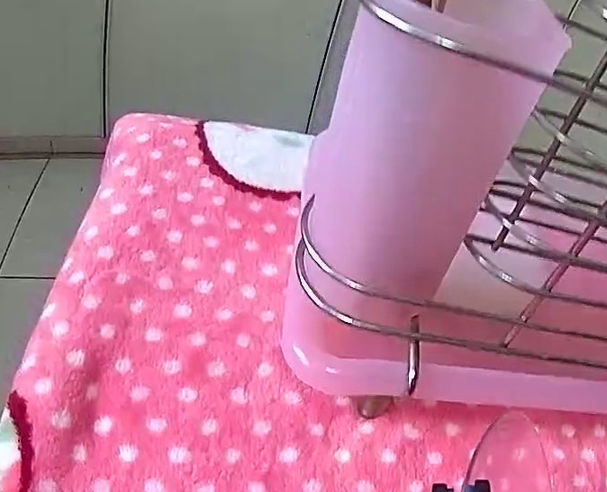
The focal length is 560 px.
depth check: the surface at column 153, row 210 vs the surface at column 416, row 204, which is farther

the surface at column 153, row 210

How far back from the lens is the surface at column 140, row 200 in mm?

approximately 287 mm

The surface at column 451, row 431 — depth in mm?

approximately 226 mm

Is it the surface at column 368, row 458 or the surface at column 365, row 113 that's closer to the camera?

the surface at column 365, row 113

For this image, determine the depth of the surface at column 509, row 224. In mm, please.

approximately 243 mm

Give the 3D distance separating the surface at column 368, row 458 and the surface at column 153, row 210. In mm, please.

approximately 166 mm

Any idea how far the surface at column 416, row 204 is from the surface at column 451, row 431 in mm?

approximately 111 mm

